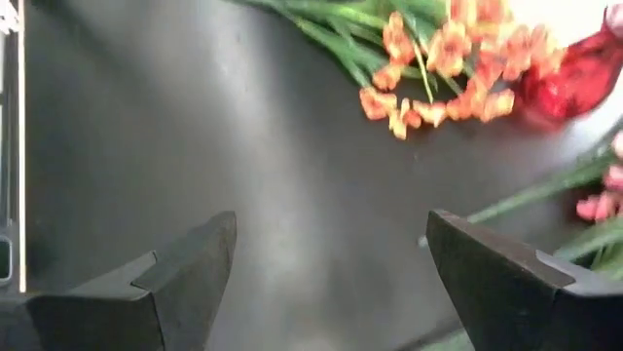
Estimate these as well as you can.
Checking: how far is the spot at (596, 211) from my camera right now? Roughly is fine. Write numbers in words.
twenty-six centimetres
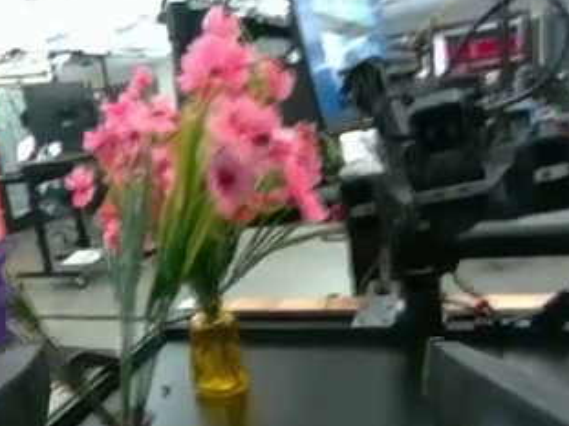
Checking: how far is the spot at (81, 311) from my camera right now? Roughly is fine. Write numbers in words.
three hundred fifty-seven centimetres
